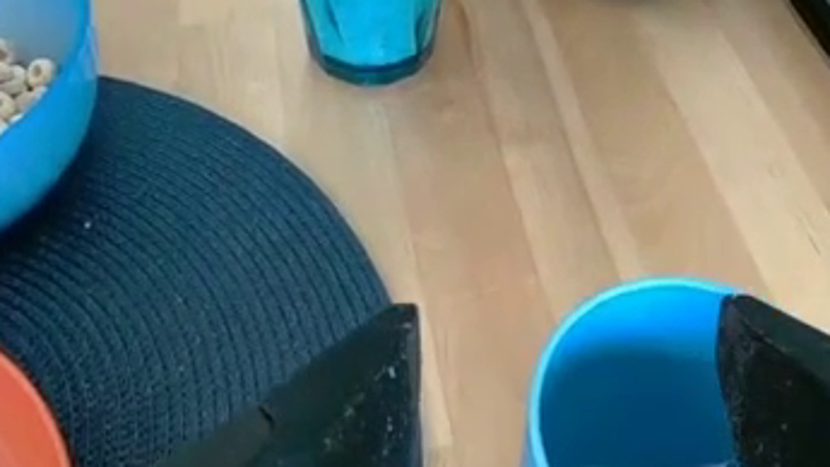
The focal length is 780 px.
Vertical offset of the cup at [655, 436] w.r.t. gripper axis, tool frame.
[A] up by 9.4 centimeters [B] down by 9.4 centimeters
B
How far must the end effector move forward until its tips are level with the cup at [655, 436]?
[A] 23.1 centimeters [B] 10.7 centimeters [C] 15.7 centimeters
B
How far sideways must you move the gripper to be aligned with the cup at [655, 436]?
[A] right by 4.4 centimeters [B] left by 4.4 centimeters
A
